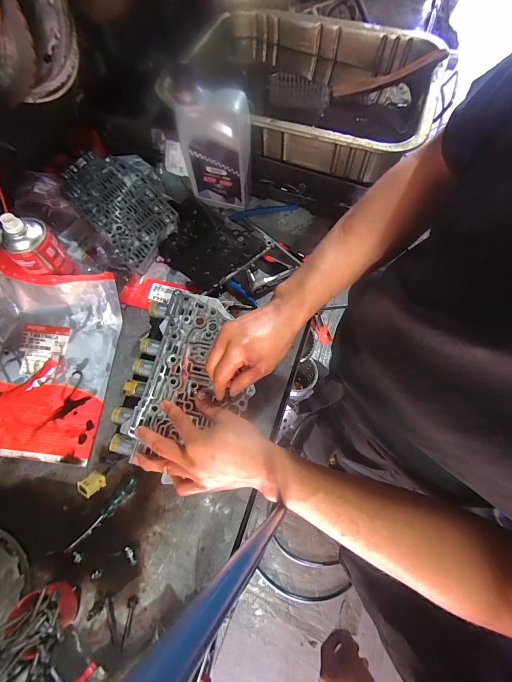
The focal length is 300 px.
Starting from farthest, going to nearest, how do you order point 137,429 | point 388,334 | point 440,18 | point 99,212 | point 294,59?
point 440,18 > point 294,59 > point 99,212 > point 137,429 > point 388,334

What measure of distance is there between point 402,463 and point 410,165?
0.345m

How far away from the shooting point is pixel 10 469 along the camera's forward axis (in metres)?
0.489

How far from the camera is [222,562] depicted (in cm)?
41.6

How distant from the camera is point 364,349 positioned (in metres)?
0.325

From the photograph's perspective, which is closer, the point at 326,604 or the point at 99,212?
the point at 99,212

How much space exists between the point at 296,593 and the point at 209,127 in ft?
4.611

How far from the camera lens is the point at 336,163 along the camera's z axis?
1.817 feet

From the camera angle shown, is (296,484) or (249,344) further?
(249,344)

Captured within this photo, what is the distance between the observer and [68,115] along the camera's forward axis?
622mm

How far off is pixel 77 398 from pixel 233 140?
0.499 m

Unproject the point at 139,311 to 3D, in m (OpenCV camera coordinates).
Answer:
(-0.217, -0.056, 0.566)

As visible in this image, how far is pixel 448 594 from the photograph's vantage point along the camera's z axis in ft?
0.827

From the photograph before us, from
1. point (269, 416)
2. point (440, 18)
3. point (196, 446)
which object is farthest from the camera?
point (440, 18)

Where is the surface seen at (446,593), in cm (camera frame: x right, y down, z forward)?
(15.9, 21.1, 25.2)

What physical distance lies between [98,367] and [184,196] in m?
0.392

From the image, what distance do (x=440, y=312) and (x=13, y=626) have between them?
2.003ft

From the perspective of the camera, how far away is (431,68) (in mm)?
602

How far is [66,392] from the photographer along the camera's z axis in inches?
20.33

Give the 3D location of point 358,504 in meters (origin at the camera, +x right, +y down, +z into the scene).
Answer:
(0.100, 0.160, 0.296)

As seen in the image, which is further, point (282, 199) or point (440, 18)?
point (440, 18)

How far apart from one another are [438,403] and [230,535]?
351mm

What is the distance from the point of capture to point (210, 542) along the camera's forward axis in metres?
0.435
